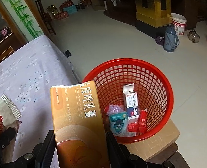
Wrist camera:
- the orange box at column 80, row 133 range from camera: 97 millimeters
- closer to viewer point column 55, row 24 vs point column 26, row 90: point column 26, row 90
- deeper of point column 153, row 37 and the red basket at column 130, row 102: point column 153, row 37
- the red basket at column 130, row 102 → point column 163, row 50 length: 1547 millimeters
- depth reading for point column 87, row 104: 107 millimeters
- viewer distance to point column 41, row 58: 469 millimeters
- range to point column 163, row 50: 1551 millimeters
- Euclidean distance point column 55, row 24 to the orange box at column 80, row 133: 3933 millimeters
